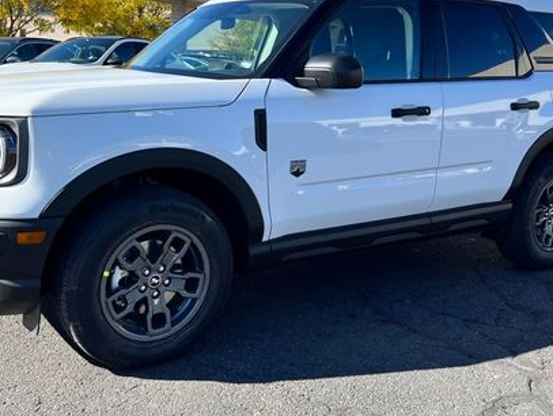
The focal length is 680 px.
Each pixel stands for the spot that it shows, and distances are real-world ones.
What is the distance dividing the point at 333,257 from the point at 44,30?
2574 centimetres

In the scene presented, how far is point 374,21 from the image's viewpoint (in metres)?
4.00

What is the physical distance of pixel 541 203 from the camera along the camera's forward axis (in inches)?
197

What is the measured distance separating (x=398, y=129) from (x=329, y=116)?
0.52 metres

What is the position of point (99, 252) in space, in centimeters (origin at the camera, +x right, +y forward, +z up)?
(-80, 307, -20)

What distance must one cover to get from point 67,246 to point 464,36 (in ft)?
9.37

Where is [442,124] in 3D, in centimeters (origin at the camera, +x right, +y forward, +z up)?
(101, 416, 51)

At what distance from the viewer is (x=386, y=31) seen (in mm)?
4057

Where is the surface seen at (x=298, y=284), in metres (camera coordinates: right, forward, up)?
(0.14, 4.62, -0.51)

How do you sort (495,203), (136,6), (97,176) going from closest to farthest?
1. (97,176)
2. (495,203)
3. (136,6)

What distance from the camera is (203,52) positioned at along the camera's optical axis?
4.01 metres

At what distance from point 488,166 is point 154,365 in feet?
8.32

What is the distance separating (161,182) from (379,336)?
4.92ft

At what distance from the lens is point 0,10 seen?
79.1 ft

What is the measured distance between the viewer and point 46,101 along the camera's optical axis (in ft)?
9.46

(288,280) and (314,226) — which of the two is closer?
(314,226)

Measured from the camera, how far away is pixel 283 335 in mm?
3816

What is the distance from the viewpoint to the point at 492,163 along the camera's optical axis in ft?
14.9

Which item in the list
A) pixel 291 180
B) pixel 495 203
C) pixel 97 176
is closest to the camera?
pixel 97 176

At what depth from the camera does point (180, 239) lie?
336 centimetres

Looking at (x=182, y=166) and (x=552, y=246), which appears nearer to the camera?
(x=182, y=166)

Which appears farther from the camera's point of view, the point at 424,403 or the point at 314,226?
the point at 314,226

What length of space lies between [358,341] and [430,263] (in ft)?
5.45
